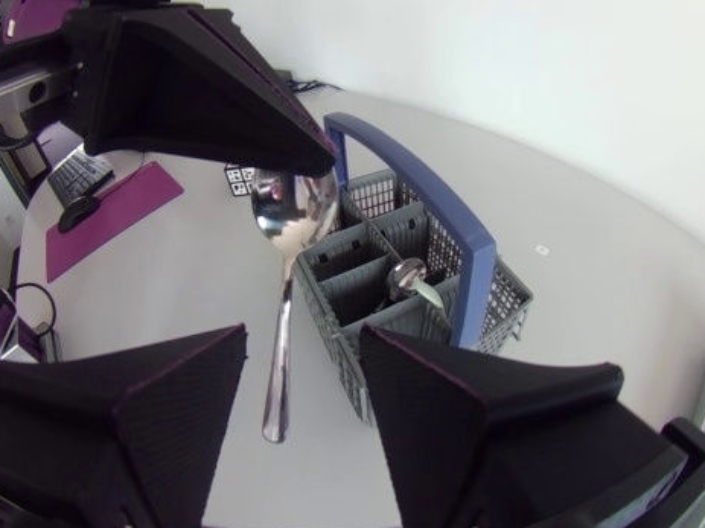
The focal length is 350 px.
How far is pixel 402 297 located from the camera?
283mm

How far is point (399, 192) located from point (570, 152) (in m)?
0.45

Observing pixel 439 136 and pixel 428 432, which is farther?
pixel 439 136

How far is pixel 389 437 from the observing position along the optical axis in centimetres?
9.0

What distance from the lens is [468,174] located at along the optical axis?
1.858 feet

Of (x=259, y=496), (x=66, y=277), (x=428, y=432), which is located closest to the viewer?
(x=428, y=432)

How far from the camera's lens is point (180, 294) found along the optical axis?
440mm

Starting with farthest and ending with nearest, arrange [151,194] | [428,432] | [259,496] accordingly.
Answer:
[151,194], [259,496], [428,432]

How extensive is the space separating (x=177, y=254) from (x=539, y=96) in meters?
0.71

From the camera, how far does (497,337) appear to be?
0.27 metres

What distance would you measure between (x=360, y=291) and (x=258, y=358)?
0.466 feet

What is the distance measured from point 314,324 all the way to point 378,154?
22.9 centimetres

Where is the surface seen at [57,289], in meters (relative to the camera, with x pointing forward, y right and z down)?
(0.468, -0.540, 0.059)

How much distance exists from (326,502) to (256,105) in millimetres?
309

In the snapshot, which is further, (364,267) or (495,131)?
(495,131)

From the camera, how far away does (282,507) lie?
253mm

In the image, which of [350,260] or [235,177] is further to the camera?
[235,177]

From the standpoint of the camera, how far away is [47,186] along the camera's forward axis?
2.661ft

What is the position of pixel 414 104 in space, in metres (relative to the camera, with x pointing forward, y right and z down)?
(0.780, 0.163, -0.388)

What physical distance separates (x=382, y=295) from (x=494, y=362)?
0.902 feet

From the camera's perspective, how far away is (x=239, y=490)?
264mm

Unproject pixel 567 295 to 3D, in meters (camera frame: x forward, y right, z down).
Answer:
(0.377, 0.273, 0.044)

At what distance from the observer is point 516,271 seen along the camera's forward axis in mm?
413
